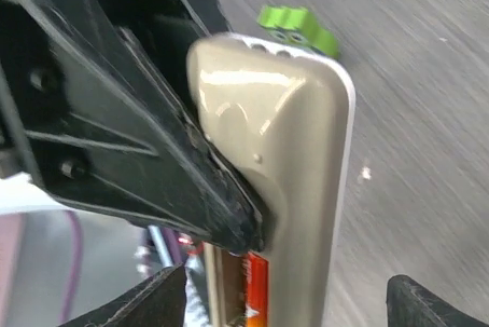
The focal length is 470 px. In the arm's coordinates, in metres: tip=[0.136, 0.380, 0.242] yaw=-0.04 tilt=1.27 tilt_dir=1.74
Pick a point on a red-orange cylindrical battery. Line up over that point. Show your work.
Red-orange cylindrical battery: pixel (257, 264)
Where the gripper would land: (283, 281)
Error right in the picture ≈ -0.003 m
Error up in the picture ≈ 0.004 m
Picture right, in the arm's axes = (cos(yaw), sin(yaw)) = (cos(-0.04), sin(-0.04)) = (0.999, -0.040)
Picture up, in the arm's axes = (-sin(yaw), cos(yaw)) = (0.040, 0.999)
Move = error right * picture right + error up * picture up = -0.003 * (0.999, -0.040) + 0.004 * (0.040, 0.999) = (-0.003, 0.004) m
New position = tip + move = (0.136, 0.380) + (-0.003, 0.004) = (0.133, 0.384) m
Length of the move = sqrt((-0.003)^2 + 0.004^2) = 0.005 m
Already lined up (within 0.02 m)? 0.005 < 0.02, so yes
